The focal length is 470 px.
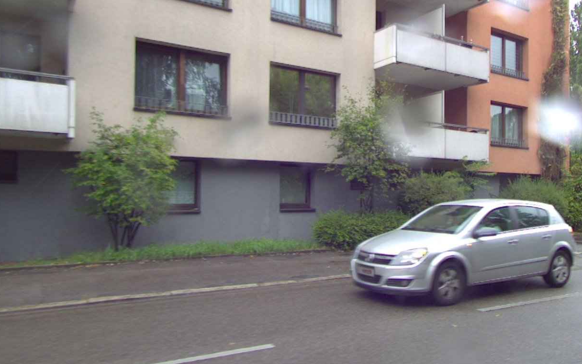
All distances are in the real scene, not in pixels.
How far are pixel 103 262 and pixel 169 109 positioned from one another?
3807 millimetres

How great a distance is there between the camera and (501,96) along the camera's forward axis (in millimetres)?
18000

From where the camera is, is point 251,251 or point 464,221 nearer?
point 464,221

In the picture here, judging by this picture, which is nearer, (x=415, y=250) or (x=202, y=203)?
(x=415, y=250)

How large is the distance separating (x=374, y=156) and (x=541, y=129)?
9.99 meters

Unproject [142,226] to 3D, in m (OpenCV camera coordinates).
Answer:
(-3.59, 1.05, 11.86)

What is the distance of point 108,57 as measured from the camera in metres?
11.1

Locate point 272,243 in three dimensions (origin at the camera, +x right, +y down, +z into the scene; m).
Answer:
(-0.44, 1.45, 11.78)

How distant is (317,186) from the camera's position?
1431 cm

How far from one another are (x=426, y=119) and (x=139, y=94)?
27.9ft

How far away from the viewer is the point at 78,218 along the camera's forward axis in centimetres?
1116

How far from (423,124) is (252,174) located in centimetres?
561

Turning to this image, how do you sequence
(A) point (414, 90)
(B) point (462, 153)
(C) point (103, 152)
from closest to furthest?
1. (C) point (103, 152)
2. (B) point (462, 153)
3. (A) point (414, 90)

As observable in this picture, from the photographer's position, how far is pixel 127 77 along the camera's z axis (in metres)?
11.3

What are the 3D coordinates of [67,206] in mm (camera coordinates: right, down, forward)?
(-4980, 523, 11030)

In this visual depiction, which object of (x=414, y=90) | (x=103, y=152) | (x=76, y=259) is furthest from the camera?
(x=414, y=90)

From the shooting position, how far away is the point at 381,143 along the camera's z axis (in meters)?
12.5

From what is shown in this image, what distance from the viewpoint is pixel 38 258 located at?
32.1 feet

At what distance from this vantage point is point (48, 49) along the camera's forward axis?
452 inches

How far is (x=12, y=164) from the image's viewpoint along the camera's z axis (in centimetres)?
1083

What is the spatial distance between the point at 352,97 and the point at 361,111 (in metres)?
1.83

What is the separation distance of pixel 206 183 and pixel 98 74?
11.7 ft
